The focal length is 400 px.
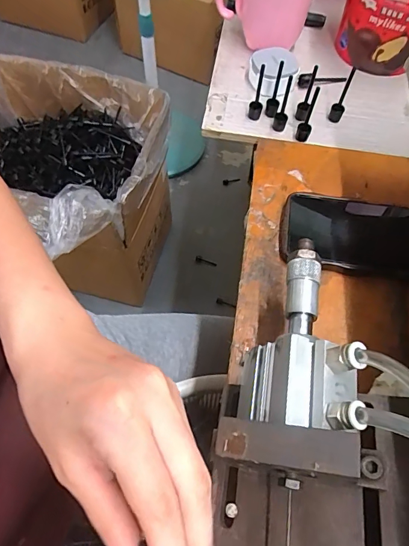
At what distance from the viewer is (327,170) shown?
16.61 inches

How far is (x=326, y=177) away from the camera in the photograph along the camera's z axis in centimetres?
42.1

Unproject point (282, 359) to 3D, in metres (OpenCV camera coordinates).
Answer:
(0.045, 0.050, 0.230)

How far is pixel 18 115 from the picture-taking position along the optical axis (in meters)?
1.010

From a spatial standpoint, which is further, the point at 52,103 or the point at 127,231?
the point at 52,103

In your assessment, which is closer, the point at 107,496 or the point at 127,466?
the point at 127,466

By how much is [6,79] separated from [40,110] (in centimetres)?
9.8

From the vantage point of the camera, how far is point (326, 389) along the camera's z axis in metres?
0.220

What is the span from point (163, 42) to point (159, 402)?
5.203 feet

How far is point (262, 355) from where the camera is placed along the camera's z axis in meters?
0.251

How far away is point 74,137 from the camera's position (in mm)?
892

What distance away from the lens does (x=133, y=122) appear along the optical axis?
925 mm

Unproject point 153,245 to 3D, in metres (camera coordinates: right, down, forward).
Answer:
(-0.130, -0.071, 1.031)

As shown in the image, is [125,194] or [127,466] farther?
[125,194]

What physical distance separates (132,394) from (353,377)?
0.128m

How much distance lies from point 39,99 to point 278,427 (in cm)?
104.5

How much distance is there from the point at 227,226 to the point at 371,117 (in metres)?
0.779

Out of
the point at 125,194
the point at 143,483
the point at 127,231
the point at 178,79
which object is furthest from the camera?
the point at 178,79

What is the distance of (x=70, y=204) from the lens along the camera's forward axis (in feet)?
2.260

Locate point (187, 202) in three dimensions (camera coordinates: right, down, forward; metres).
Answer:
(-0.053, -0.229, 1.304)

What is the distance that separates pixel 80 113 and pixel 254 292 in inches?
32.61

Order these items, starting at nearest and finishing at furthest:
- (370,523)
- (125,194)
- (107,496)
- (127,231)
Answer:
(107,496) → (370,523) → (125,194) → (127,231)

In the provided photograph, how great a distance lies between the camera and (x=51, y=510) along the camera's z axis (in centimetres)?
29.2
